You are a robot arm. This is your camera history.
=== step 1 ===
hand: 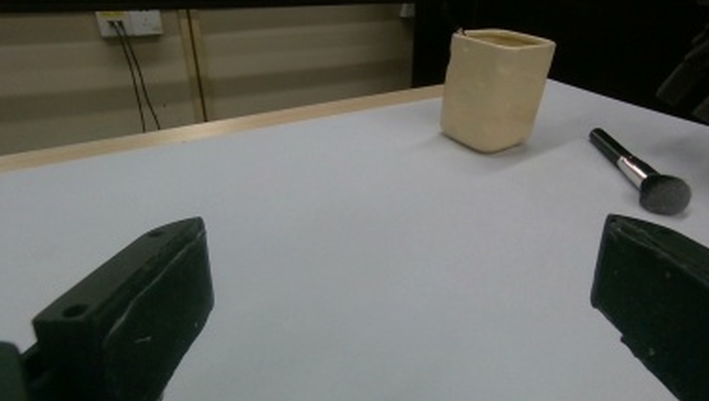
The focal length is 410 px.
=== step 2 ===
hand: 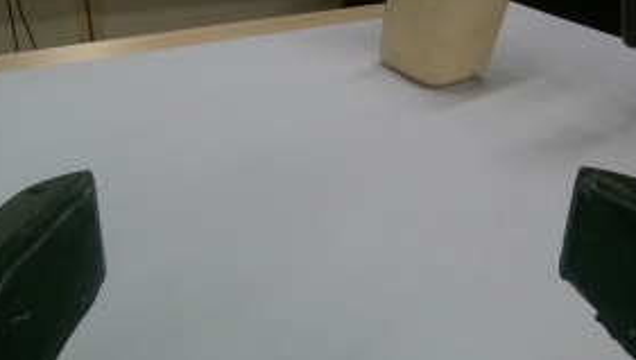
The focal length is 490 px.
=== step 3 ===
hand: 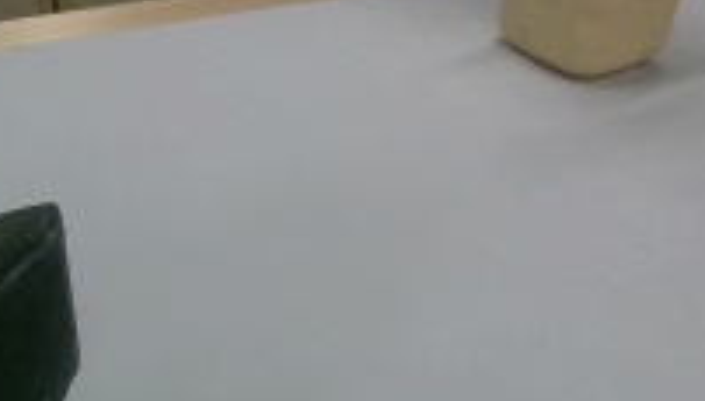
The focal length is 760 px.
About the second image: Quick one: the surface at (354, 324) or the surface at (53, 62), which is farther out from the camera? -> surface at (53, 62)
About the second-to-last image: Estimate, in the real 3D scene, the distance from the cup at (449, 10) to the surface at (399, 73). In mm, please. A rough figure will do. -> 80
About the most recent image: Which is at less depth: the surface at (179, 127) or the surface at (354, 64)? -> surface at (179, 127)
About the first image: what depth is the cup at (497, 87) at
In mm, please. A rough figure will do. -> 385
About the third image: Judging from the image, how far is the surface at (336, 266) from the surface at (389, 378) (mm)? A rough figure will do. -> 55
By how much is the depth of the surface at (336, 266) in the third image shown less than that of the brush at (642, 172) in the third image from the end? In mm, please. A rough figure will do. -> 92
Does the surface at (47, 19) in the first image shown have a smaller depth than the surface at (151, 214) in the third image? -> No
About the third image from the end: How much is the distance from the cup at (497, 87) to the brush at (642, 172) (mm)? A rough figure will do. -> 154
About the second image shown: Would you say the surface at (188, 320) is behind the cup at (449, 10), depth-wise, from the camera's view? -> No
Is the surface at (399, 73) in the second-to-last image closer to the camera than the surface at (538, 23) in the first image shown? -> Yes
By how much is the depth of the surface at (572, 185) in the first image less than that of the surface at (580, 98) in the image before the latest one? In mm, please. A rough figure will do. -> 72
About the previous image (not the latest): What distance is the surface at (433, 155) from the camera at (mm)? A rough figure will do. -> 344
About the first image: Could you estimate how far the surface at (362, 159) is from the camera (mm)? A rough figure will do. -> 407
